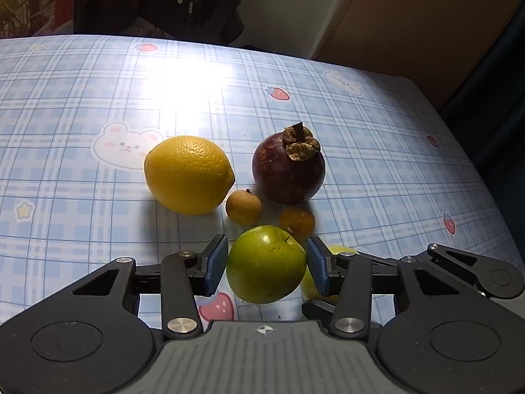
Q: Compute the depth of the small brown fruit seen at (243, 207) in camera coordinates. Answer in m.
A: About 0.205 meters
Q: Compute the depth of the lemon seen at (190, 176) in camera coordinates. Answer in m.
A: About 0.174 meters
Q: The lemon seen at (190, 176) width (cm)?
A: About 5.8 centimeters
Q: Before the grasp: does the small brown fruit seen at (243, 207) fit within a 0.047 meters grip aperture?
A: Yes
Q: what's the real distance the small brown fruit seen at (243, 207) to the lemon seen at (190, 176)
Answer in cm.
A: About 4.9 centimeters
